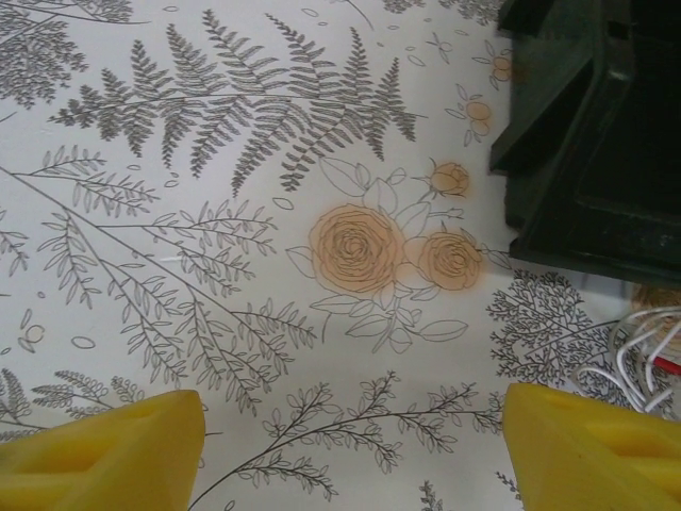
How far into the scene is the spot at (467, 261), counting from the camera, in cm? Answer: That's 17.9 centimetres.
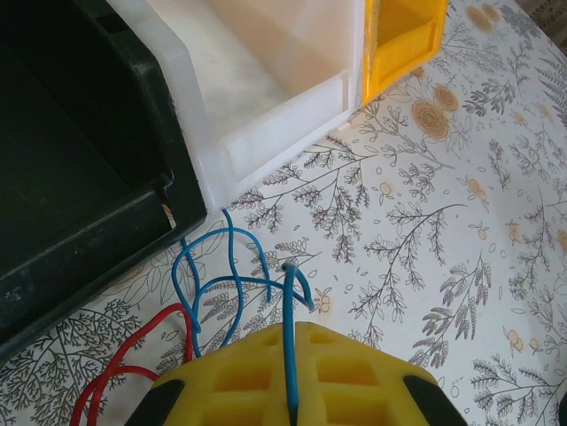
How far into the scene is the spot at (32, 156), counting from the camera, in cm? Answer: That's 15.2 centimetres.
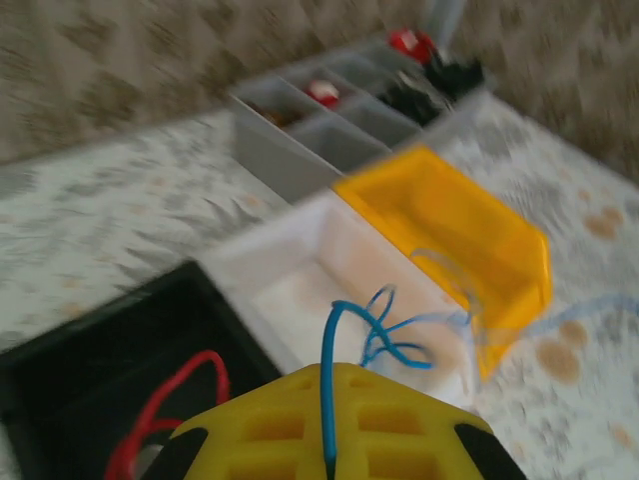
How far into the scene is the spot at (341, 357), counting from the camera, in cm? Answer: That's 30.6 centimetres.
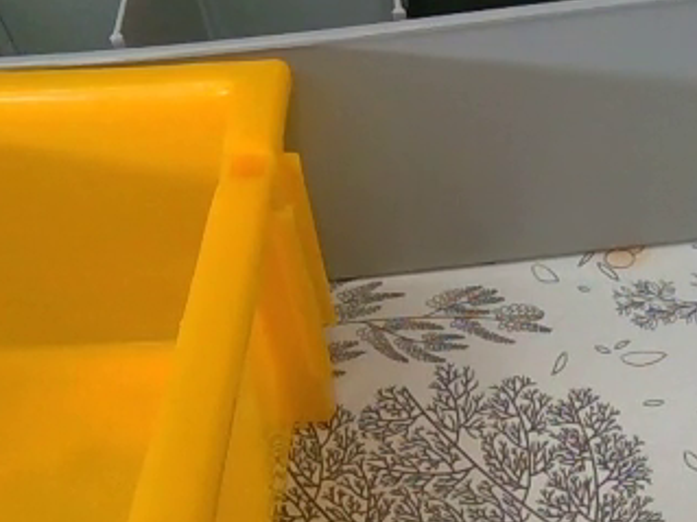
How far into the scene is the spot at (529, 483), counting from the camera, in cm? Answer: That's 18.7 centimetres.
